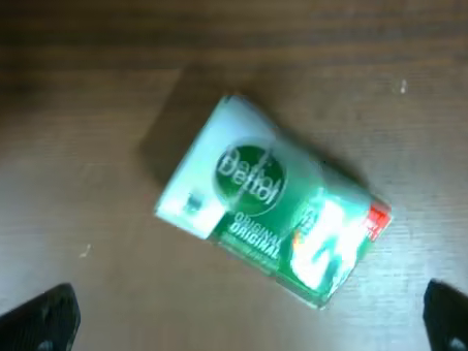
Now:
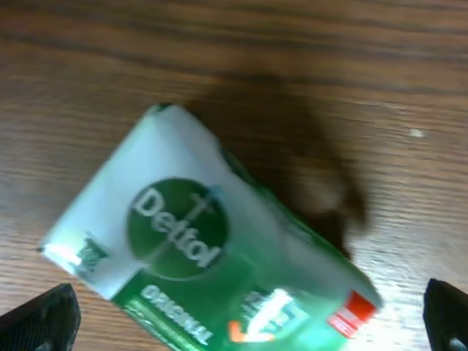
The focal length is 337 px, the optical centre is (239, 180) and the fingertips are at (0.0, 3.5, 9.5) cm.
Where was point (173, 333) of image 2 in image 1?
[253, 254]
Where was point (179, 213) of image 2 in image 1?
[248, 169]
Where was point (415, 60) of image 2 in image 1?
[395, 36]
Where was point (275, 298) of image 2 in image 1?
[320, 218]
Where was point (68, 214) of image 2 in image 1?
[172, 181]
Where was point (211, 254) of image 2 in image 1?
[273, 194]
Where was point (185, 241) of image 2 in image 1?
[254, 188]
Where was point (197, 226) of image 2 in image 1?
[262, 176]
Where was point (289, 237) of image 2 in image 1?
[325, 174]
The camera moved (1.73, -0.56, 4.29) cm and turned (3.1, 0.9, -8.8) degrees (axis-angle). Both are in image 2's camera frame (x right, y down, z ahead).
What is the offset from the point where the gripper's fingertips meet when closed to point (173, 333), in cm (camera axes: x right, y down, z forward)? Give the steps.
Same point in image 1: (253, 254)
Lens distortion: small
Corrected for the turn = (253, 254) rotated by (-3.1, -0.9, 8.8) degrees = (235, 274)
Disparity in x = 235 − 173 = 62 px
Pixels from centre = 235 − 239 = -4 px
Depth = (focal length × move right − pixels from centre × move ahead) ÷ disparity = (337 × 1.73 − (-4) × 4.29) ÷ 62 = (583.01 − (-17.16)) ÷ 62 = 600.17 ÷ 62 = 9.7 cm
Right of the camera = (x − centre x) × depth ÷ focal length = (173 − 239) × 9.7 ÷ 337 = -1.9 cm
Down from the camera = (y − centre y) × depth ÷ focal length = (333 − 180) × 9.7 ÷ 337 = 4.4 cm
Offset = (right, down, depth) − fingertips = (-1.9, 4.4, 9.7) − (0.0, 3.5, 9.5) = (-1.9, 0.9, 0.2) cm
Between the fingers? yes
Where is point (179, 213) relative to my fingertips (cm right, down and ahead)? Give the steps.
Same point in image 1: (248, 169)
Lens distortion: small
Corrected for the turn = (248, 169) rotated by (-3.1, -0.9, 8.8) degrees = (243, 188)
Disparity in x = 243 − 179 = 64 px
Pixels from centre = 243 − 239 = 4 px
Depth = (focal length × move right − pixels from centre × move ahead) ÷ disparity = (337 × 1.73 − 4 × 4.29) ÷ 64 = (583.01 − 17.16) ÷ 64 = 565.85 ÷ 64 = 8.8 cm
Right of the camera = (x − centre x) × depth ÷ focal length = (179 − 239) × 8.8 ÷ 337 = -1.6 cm
Down from the camera = (y − centre y) × depth ÷ focal length = (213 − 180) × 8.8 ÷ 337 = 0.9 cm
Offset = (right, down, depth) − fingertips = (-1.6, 0.9, 8.8) − (0.0, 3.5, 9.5) = (-1.6, -2.6, -0.7) cm
Between the fingers? no
